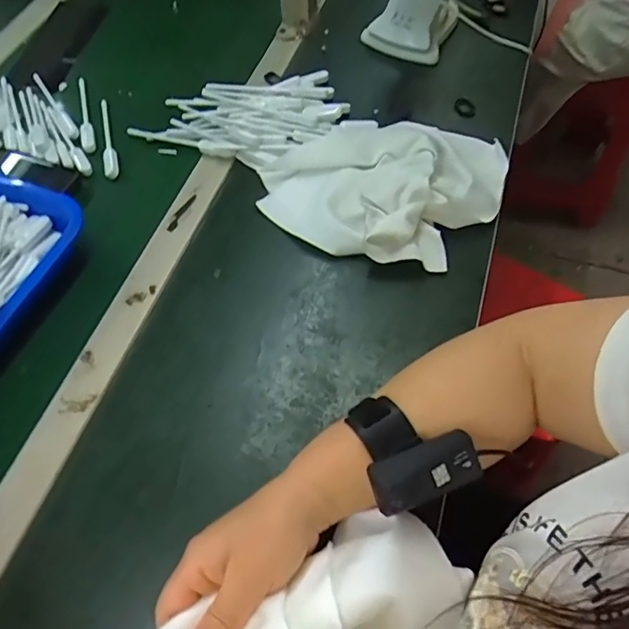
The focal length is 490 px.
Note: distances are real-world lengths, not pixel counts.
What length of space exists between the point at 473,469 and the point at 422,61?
55.2 centimetres

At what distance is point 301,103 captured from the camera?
22.91 inches

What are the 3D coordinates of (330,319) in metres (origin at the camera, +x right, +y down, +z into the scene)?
(0.015, 0.005, 0.461)

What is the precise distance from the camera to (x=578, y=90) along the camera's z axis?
1.092 m

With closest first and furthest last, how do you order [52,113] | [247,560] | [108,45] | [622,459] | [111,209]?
[622,459]
[247,560]
[111,209]
[52,113]
[108,45]

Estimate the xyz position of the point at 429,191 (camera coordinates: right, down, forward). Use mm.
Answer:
(111, -119, 476)

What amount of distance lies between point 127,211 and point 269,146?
0.184 m

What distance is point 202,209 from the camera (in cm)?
53.9

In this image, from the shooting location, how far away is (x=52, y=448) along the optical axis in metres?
0.410

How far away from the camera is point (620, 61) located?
0.927 m

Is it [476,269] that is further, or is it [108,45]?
[108,45]

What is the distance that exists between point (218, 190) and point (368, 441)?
0.349m

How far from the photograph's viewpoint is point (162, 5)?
75.5 cm

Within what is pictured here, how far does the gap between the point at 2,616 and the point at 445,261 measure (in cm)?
45.1

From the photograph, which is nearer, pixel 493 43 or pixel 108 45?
pixel 493 43

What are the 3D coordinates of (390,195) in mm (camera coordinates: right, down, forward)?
(75, -118, 486)

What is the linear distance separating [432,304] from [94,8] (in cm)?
71.4

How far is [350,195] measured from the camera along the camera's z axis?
1.659ft

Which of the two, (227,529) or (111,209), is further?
(111,209)

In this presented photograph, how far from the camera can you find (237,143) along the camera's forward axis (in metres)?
0.561

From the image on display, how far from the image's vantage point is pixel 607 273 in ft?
4.409

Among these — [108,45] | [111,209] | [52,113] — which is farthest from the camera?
[108,45]

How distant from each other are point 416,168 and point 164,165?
29.9 cm
